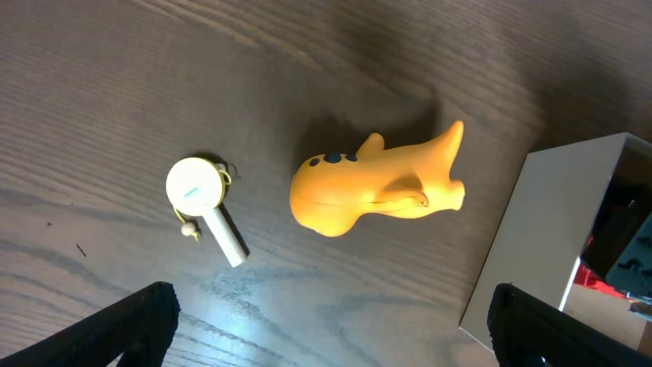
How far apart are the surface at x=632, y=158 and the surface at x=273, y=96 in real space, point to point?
Approx. 288 millimeters
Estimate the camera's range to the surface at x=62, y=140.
Approx. 286 millimeters
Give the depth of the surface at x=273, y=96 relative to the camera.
Approx. 308 millimeters
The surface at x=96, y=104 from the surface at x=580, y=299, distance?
Approx. 495 millimeters
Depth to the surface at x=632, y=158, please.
Approx. 238 millimeters
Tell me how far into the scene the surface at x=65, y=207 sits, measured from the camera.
Approx. 283 millimeters
